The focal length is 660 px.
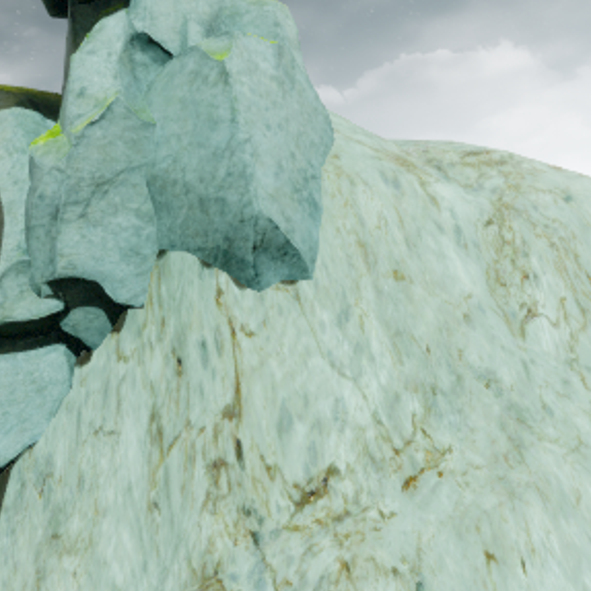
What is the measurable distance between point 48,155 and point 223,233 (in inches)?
181

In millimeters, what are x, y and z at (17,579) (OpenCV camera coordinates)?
(-6120, 6100, 17251)

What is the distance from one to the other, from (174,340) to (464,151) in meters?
9.74

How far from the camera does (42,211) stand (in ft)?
53.9

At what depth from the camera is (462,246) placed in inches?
655

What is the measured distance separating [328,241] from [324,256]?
39 centimetres

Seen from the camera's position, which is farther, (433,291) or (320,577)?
(433,291)

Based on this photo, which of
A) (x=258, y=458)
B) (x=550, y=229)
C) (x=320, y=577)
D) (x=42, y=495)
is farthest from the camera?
(x=42, y=495)

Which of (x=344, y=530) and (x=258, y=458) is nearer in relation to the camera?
(x=344, y=530)

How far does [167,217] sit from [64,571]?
8055 millimetres

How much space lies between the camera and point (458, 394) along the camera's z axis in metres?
15.0

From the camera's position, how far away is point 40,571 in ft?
55.5

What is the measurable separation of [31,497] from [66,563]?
77.5 inches

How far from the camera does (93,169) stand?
16.2 meters

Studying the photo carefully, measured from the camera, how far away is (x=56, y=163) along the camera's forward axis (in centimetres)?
1587

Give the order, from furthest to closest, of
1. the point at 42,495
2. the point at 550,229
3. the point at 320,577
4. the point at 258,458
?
the point at 42,495, the point at 550,229, the point at 258,458, the point at 320,577

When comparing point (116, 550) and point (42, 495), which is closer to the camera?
point (116, 550)

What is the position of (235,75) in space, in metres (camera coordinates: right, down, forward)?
(-1.45, -5.38, 15.50)

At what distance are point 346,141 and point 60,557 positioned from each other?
39.6 ft

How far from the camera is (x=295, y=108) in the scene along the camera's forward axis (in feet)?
55.3

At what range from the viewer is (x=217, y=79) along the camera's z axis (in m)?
15.5

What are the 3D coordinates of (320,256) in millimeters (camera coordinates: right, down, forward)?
(666, -1072, 16730)

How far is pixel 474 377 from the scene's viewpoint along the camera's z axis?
15.1 metres
